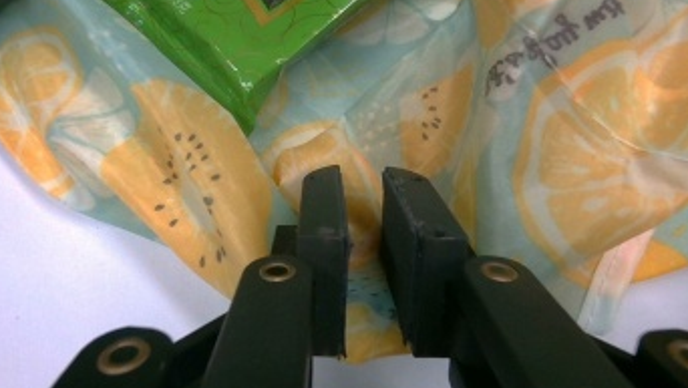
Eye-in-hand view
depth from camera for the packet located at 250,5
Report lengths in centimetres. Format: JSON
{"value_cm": 9.7}
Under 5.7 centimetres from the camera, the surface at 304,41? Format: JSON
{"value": false}
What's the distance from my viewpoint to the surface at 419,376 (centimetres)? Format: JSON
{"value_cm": 9.6}
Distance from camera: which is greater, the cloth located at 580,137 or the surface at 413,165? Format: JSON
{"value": "surface at 413,165"}
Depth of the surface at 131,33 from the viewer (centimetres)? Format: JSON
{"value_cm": 9.2}
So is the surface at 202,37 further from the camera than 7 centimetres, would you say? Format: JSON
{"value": true}
